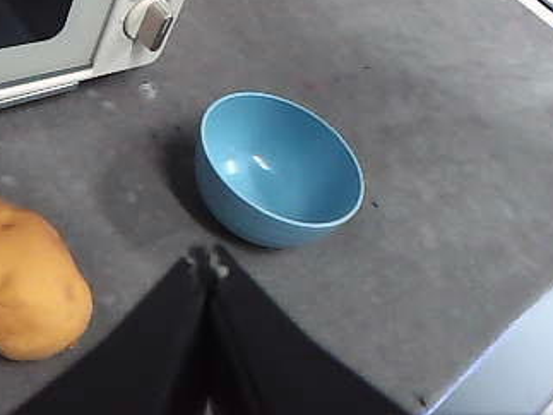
(1) In this image, how far are the gripper's fingertips from the blue bowl at x=279, y=174?
A) 44.5 cm
B) 28.1 cm
C) 17.8 cm
D) 70.4 cm
Solution: A)
(2) Where does the potato at x=12, y=288 sit, left or right, with respect to the gripper?
A) left
B) right
Solution: A)
(3) distance camera the potato at x=12, y=288
A) 37.6 cm
B) 18.4 cm
Solution: A)
